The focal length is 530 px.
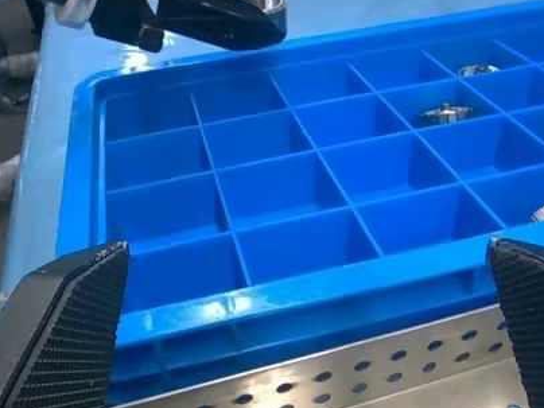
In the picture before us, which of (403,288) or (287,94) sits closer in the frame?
(403,288)

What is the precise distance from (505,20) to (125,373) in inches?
13.48

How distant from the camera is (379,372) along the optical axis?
206 mm

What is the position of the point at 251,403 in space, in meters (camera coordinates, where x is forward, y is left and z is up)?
(0.196, 0.008, -0.073)

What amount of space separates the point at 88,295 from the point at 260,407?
0.136 metres

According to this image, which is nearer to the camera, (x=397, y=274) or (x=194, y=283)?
(x=397, y=274)

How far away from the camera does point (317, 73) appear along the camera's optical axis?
35.5 centimetres

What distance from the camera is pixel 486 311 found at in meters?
0.201

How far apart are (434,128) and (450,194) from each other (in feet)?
0.164

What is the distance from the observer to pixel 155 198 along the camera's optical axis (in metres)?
0.270

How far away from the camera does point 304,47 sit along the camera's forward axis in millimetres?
347

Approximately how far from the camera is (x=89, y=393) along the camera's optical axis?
8.0cm

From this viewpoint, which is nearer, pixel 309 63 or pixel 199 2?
pixel 199 2

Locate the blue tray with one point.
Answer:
[271, 214]

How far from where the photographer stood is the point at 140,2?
27.4 centimetres

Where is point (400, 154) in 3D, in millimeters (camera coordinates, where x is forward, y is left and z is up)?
(290, -69, 27)

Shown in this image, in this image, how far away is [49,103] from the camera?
0.467 metres

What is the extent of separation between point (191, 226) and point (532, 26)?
28.3 centimetres
